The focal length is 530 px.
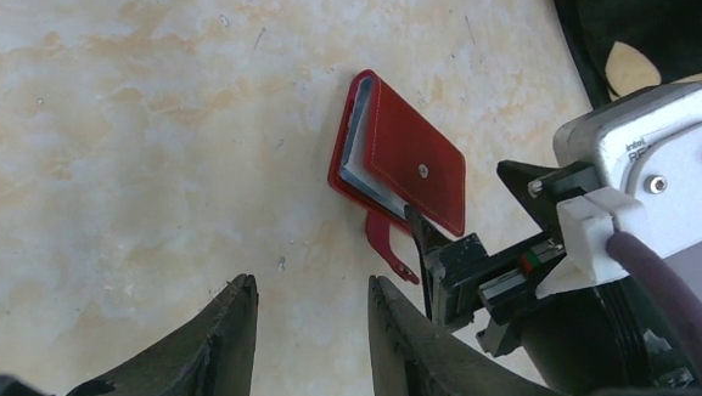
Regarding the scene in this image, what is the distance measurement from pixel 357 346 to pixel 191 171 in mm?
152

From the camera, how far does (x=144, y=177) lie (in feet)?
0.743

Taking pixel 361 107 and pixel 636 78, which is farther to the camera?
pixel 636 78

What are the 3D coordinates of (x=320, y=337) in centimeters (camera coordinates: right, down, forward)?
(-1.8, 8.0, 29.8)

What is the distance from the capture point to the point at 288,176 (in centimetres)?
28.9

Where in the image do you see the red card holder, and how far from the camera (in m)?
(408, 159), 0.320 m

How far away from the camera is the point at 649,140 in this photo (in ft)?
0.503

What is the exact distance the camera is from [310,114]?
0.304m

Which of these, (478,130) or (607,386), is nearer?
(607,386)

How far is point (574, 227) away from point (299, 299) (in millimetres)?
176

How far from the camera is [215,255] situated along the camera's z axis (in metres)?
0.251

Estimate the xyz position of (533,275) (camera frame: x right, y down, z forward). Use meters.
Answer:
(0.068, 0.029, 0.203)

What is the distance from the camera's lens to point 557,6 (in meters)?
0.579

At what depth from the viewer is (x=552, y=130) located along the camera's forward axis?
55.8 centimetres

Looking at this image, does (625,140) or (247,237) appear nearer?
(625,140)

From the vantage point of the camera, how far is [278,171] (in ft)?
0.930

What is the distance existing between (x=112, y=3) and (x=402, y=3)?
215mm

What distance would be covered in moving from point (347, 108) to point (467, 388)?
262mm
